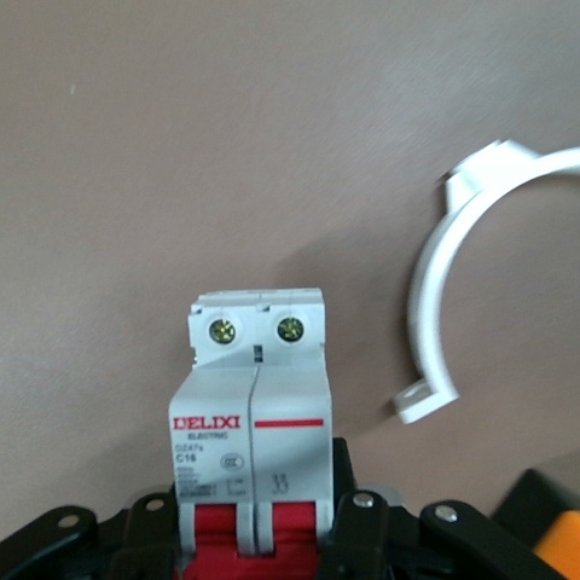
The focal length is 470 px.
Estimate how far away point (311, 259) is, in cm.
19.0
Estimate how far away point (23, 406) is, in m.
0.203
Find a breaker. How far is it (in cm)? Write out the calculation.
Position in the image: (251, 431)
Edge pixels: (171, 426), (330, 420)
Span in pixels = sqrt((330 - 171)**2 + (426 - 420)**2) = 159 px
Real span ~ 3.7 cm
Depth = focal length * real span / span in pixels = 470 * 3.7 / 159 = 10.9 cm
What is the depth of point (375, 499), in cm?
11.5
